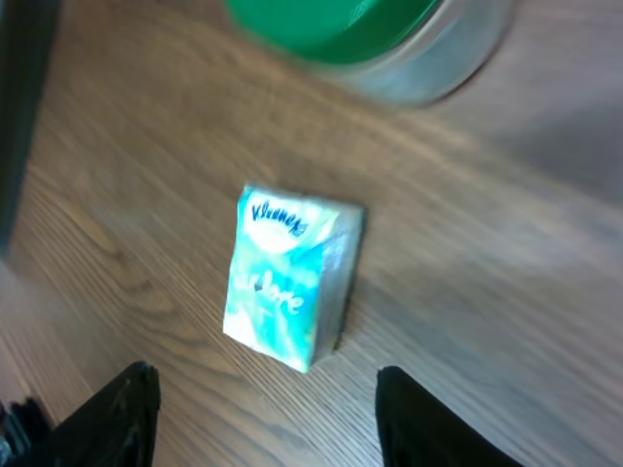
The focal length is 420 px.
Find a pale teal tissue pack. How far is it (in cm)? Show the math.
Pixel: (299, 231)
Edges: (274, 357), (303, 196)
Apparent size = √((303 - 274)² + (357 - 196)²) = 164 px
Real size ≈ 7.2 cm
Distance = focal length · real size / apparent size = 420 · 7.2 / 164 = 18.4 cm
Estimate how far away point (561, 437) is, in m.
0.15
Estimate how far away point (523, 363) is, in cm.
15.5
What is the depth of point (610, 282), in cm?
13.9
